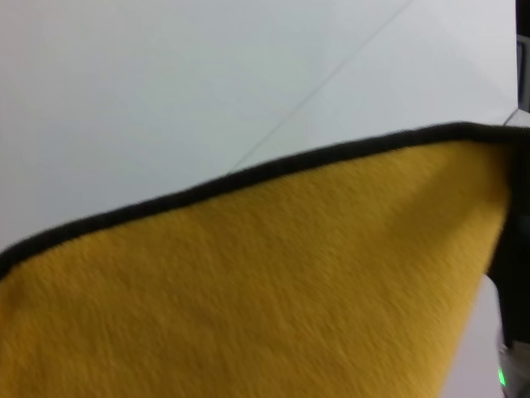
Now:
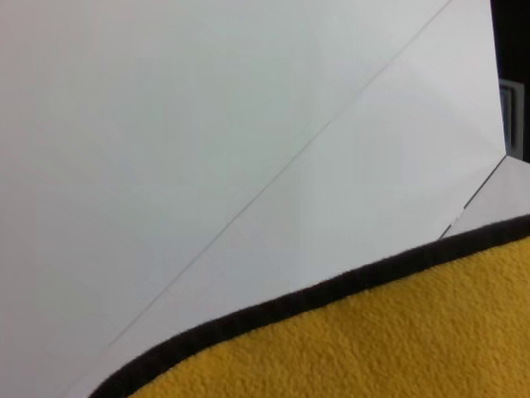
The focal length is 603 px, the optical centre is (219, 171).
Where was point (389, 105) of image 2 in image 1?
[404, 51]
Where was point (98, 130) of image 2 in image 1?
[103, 63]
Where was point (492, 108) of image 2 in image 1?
[508, 60]
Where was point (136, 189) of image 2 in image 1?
[141, 127]
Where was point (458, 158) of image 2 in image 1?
[469, 110]
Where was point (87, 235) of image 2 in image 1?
[90, 173]
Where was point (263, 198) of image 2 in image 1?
[270, 142]
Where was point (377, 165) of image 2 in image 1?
[388, 113]
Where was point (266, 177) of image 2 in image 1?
[274, 121]
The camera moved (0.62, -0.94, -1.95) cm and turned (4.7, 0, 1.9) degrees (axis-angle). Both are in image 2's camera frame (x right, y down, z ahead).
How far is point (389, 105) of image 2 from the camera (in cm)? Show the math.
Same point in image 1: (404, 51)
Lens distortion: small
Without the rotation = (404, 51) rotated by (-4.7, 0, -1.9) degrees = (398, 96)
Shift in x = 398 − 389 = 9 px, too small to triangulate
Estimated depth ≈ 85.8 cm
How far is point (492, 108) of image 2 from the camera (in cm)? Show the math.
Same point in image 1: (508, 60)
Lens distortion: small
Without the rotation = (508, 60) rotated by (-4.7, 0, -1.9) degrees = (501, 101)
Shift in x = 501 − 492 = 9 px, too small to triangulate
Estimated depth ≈ 110.0 cm
